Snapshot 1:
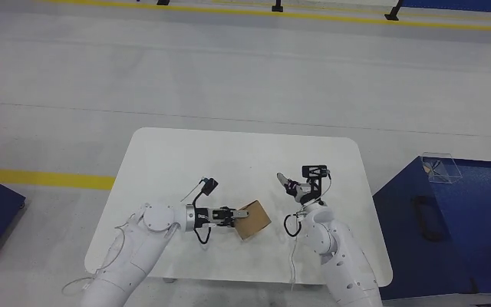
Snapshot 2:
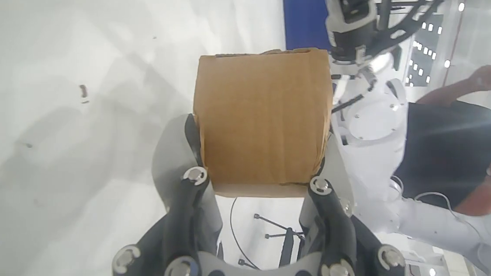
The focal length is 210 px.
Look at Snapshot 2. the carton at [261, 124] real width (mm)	74
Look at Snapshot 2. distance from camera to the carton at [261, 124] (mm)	113
